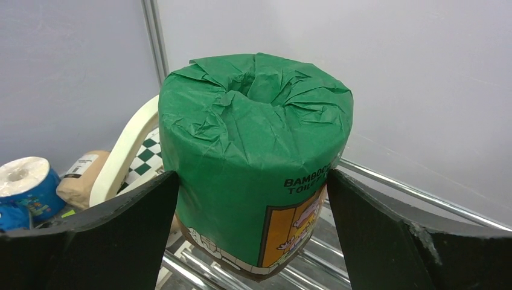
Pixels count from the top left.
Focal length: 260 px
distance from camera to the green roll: 12.6 centimeters.
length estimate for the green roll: 12.9 centimeters.
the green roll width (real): 8.5 centimeters.
